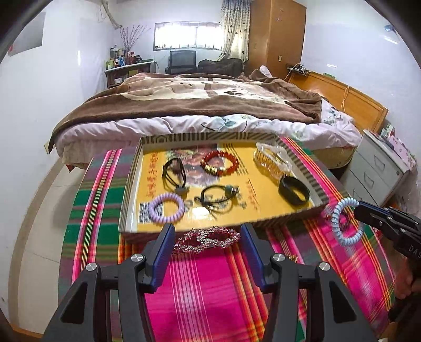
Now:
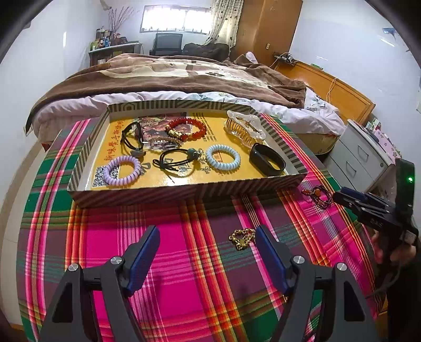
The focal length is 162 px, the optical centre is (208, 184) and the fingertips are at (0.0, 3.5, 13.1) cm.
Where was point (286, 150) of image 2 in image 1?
[310, 179]
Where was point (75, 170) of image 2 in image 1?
[122, 209]
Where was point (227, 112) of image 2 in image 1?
[257, 144]
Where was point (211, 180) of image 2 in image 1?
[248, 215]
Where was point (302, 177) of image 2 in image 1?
[324, 205]
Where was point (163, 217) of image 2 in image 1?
[209, 250]
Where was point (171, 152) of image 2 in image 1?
[210, 188]
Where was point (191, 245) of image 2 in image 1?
[234, 272]
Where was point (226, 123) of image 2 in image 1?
[255, 154]
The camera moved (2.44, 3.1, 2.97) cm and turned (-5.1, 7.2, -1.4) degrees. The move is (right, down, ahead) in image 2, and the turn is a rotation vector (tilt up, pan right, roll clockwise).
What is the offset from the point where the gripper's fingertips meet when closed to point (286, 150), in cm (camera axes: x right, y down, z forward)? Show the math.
Same point in image 1: (310, 179)
Lens distortion: too large to triangulate
Depth by eye ≈ 26.1 cm
Right of the camera ≈ 14.0 cm
Down from the camera ≈ -6.1 cm
From the fingertips = (right, down, depth) - fingertips = (14.0, -6.1, 26.1) - (0.0, 3.5, 13.1) = (14.0, -9.6, 13.0) cm
Between the fingers? no
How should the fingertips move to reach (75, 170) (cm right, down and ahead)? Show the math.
Same point in image 1: (122, 209)
Lens distortion: too large to triangulate
Depth by eye ≈ 14.6 cm
Right of the camera ≈ -16.1 cm
Down from the camera ≈ -1.6 cm
From the fingertips = (right, down, depth) - fingertips = (-16.1, -1.6, 14.6) - (0.0, 3.5, 13.1) = (-16.1, -5.1, 1.5) cm
Between the fingers? no
